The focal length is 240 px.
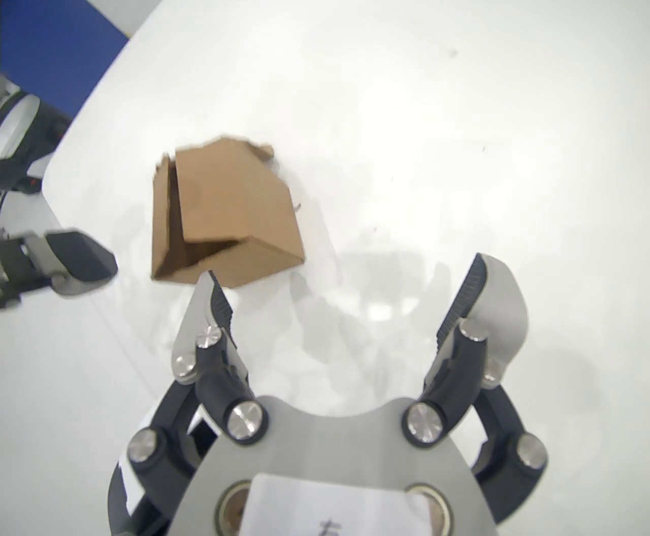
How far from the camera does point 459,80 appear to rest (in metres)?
0.217

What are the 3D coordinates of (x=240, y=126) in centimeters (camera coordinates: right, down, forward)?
(-10.2, -14.4, 27.2)

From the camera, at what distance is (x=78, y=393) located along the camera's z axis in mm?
261

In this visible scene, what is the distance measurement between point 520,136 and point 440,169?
0.067 m

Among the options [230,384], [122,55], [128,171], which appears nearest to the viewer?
[230,384]

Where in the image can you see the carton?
(224,212)

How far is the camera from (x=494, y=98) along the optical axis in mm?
205

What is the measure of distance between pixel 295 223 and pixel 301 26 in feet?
0.831

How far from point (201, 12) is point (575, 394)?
62.1cm

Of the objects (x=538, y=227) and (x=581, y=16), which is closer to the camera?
(x=538, y=227)

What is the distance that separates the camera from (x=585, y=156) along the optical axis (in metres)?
0.178

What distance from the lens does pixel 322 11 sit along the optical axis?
279mm

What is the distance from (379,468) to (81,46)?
4.861ft

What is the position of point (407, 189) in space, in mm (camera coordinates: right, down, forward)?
(65, -54, 208)

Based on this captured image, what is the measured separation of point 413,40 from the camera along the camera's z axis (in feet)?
0.781

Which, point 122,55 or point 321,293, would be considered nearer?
point 321,293

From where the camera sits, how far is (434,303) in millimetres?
184

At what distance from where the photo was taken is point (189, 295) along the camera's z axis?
24.3cm
